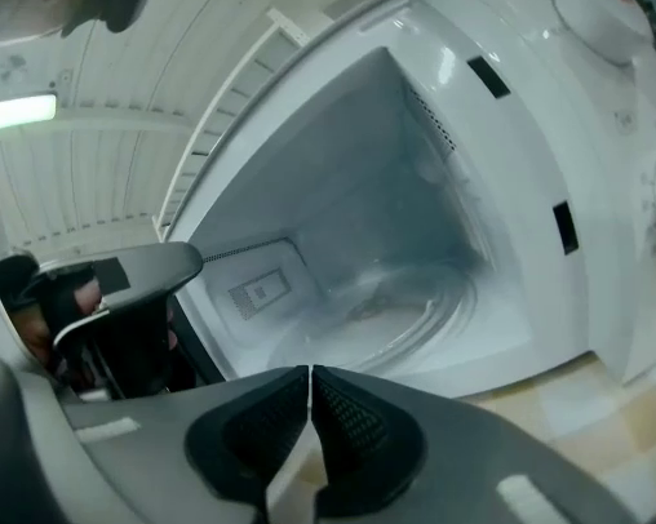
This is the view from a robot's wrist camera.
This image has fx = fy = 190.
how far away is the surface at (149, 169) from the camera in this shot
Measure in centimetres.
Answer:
Around 180.3 cm
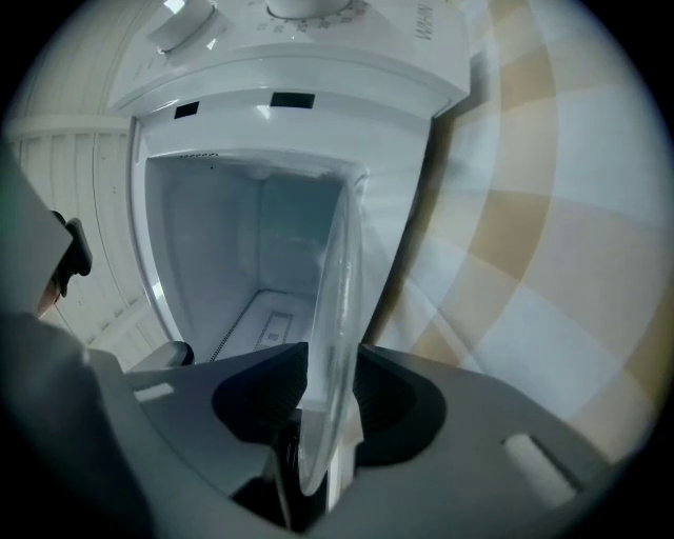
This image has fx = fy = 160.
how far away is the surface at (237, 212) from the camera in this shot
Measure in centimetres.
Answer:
Around 23.7 cm
